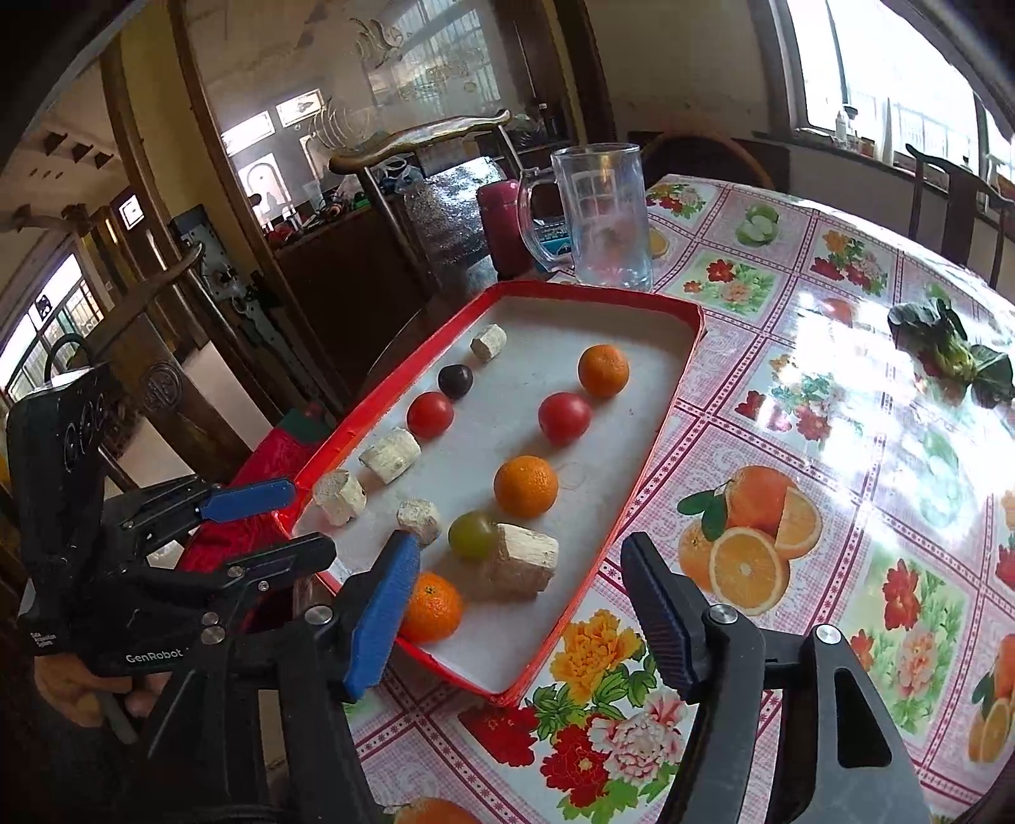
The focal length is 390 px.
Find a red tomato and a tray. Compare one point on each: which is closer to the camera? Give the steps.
Red tomato: at (565, 413), depth ≈ 23.1 cm
Tray: at (502, 642), depth ≈ 17.1 cm
Depths: 17.1 < 23.1
Closer: tray
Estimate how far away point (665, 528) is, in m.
0.193
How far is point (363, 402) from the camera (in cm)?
27.9
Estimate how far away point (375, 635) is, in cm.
7.6
